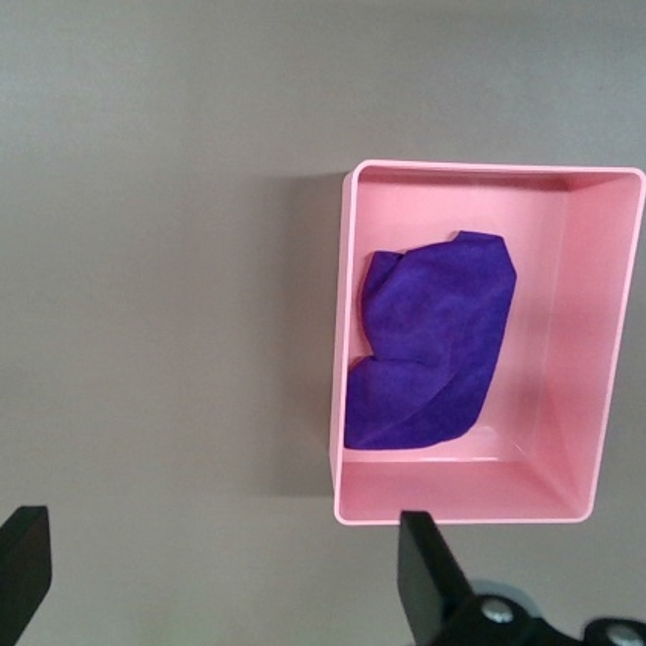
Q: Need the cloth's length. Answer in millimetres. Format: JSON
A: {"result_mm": 209}
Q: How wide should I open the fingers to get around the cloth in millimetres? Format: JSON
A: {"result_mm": 134}
